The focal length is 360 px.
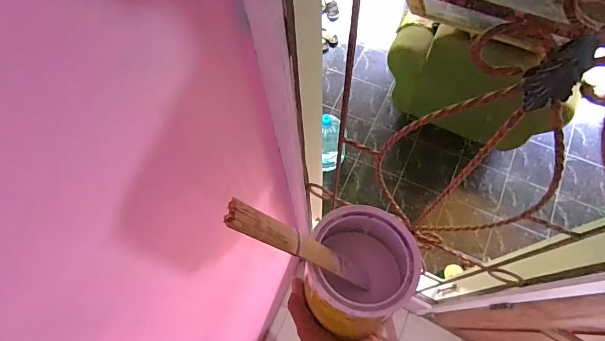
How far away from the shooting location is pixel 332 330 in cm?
39.0

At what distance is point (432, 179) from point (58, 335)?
2094 mm

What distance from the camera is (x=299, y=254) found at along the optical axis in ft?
1.004

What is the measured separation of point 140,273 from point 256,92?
0.326m

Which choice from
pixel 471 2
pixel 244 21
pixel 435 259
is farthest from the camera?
pixel 435 259

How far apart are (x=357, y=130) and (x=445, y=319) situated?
127.7 cm

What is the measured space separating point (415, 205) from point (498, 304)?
116.7 centimetres

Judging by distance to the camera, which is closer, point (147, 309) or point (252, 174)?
point (147, 309)

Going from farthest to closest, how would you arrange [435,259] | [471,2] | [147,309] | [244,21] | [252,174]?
[435,259], [252,174], [147,309], [244,21], [471,2]

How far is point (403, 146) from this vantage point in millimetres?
2312

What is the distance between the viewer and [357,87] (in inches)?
101.24

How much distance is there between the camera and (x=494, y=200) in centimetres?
222.6

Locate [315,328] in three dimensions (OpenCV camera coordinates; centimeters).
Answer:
(1.4, 17.2, 39.6)

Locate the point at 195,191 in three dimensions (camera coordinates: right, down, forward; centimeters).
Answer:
(-17.0, 3.3, 57.8)

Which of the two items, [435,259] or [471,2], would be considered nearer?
[471,2]

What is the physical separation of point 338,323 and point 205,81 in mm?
329

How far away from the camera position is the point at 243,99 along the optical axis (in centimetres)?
56.9

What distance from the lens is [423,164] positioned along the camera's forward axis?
2.250 m

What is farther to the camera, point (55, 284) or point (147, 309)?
point (147, 309)

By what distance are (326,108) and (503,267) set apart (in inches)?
72.43

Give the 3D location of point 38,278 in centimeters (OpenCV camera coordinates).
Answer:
(-26.7, 10.9, 36.8)

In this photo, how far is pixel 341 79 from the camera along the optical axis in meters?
2.703

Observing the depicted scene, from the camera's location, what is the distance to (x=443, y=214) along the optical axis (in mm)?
2239
